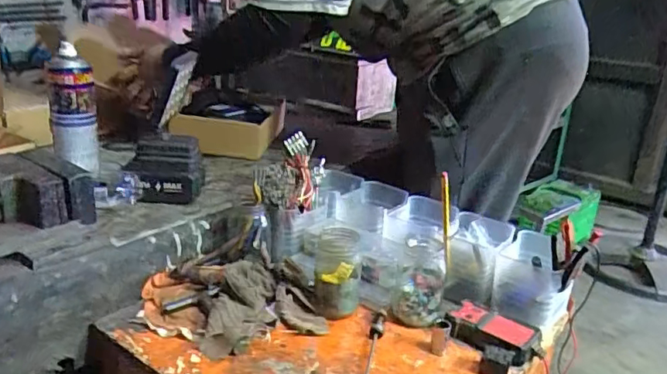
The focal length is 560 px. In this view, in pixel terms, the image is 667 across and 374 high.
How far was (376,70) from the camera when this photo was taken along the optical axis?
1.360 m

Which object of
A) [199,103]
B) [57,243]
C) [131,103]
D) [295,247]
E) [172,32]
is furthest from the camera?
[172,32]

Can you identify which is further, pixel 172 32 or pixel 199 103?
pixel 172 32

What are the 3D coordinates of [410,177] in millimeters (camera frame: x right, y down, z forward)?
(142, -18, 1033)

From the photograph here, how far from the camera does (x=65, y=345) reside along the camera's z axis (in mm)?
676

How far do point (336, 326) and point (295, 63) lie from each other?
87.4cm

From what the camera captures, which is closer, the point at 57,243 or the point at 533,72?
the point at 57,243

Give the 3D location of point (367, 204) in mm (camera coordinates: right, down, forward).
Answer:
(56, 28, 907)

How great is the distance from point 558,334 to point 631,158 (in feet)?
6.740

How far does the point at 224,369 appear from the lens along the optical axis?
631mm

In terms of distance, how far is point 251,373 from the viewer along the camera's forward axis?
628 millimetres

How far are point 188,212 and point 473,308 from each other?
16.97 inches

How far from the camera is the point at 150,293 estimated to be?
748mm

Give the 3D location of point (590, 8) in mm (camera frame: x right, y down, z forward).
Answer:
(875, -607, 1909)

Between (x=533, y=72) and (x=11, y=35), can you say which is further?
(x=11, y=35)

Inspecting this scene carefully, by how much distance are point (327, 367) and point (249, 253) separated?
239 mm

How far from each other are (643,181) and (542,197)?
669mm

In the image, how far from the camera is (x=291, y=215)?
0.831m

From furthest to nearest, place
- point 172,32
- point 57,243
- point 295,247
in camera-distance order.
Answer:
point 172,32 > point 295,247 > point 57,243

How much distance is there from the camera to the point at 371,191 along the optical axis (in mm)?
932

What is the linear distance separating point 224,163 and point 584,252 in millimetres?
670

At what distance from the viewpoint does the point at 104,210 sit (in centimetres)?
80.5

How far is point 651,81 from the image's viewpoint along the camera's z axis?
2.226m
